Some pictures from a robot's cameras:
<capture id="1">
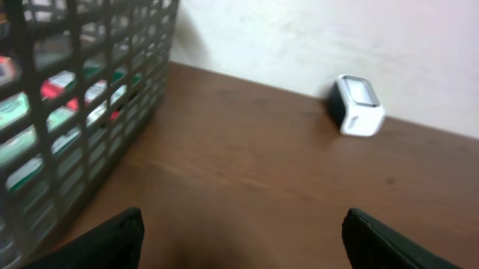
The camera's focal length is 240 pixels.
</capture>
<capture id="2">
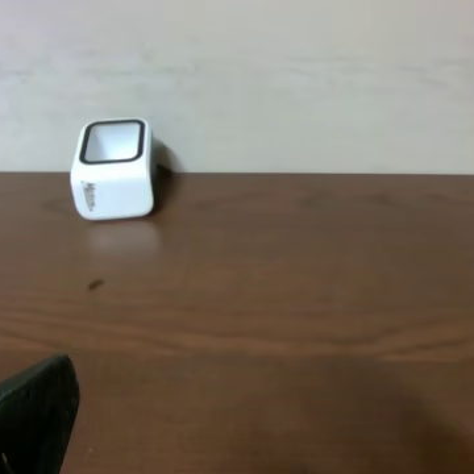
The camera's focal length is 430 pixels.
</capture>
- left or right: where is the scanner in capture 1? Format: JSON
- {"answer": "right"}
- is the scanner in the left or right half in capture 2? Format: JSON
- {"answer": "left"}
